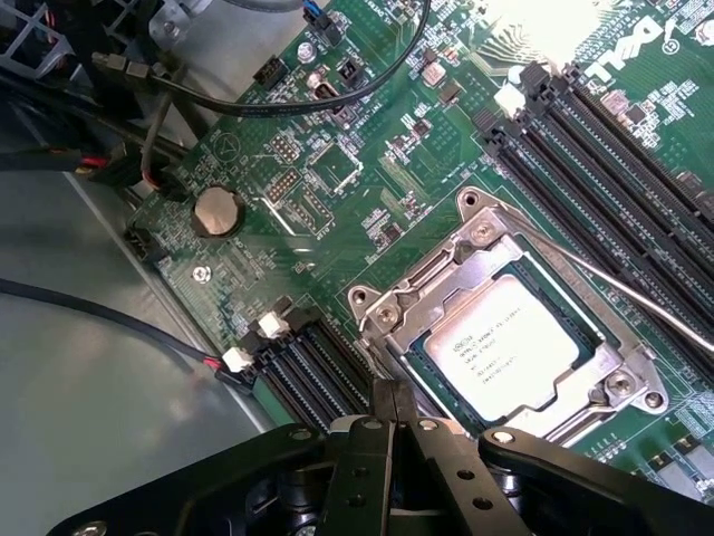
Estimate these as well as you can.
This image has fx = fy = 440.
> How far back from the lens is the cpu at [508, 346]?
0.15 m.
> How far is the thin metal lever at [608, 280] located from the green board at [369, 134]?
0.10 m.
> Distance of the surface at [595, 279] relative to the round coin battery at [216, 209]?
0.15 m.
